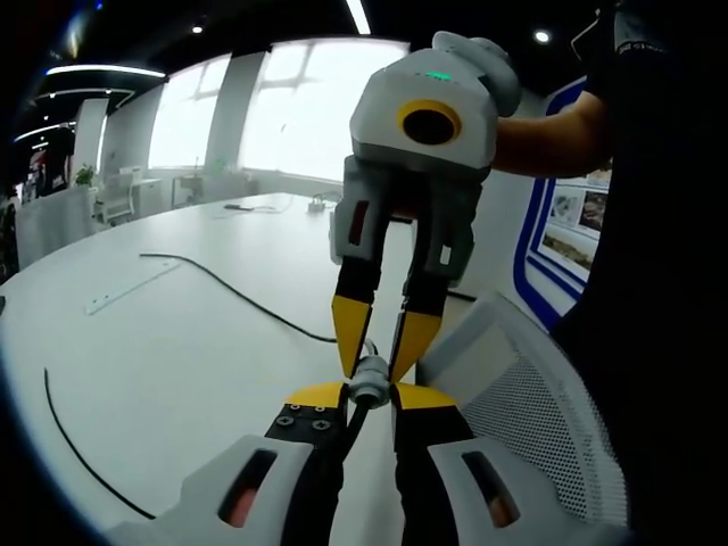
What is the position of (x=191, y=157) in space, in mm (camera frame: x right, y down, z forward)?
(-2734, -1837, 2653)

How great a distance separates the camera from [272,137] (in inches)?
97.60

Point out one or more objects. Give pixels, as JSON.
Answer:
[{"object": "black cable", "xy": [353, 427]}]

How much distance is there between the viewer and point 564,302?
1325 millimetres

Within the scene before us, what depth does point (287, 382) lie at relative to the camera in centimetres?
28.0

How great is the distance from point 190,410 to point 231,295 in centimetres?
27.3

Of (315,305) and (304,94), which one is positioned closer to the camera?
(315,305)

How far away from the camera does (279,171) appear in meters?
2.577

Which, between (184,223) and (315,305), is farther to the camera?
(184,223)

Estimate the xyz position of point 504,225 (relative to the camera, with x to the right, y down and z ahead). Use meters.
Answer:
(1.427, -0.526, 2.199)

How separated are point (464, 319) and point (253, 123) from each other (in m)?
3.385

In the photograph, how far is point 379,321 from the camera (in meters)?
0.468

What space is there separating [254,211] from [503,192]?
2.261 m

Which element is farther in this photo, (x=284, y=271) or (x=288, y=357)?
(x=284, y=271)

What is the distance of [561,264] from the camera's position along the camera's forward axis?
1.420m

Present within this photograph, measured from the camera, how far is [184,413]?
181 mm

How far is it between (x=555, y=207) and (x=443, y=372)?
1968 millimetres

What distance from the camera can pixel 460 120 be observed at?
0.271 ft
